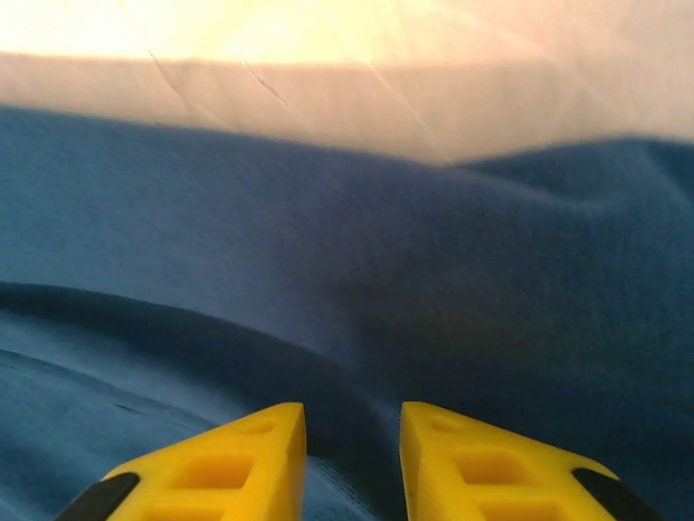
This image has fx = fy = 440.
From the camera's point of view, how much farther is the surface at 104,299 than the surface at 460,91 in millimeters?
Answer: The surface at 104,299 sits 46 millimeters further back.
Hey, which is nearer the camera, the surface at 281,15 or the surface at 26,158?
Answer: Closer: the surface at 281,15
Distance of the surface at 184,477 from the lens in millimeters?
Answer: 67 millimeters from the camera.
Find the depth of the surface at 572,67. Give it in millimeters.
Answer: Its depth is about 78 millimeters.
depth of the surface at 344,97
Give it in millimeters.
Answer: Approximately 93 millimeters.
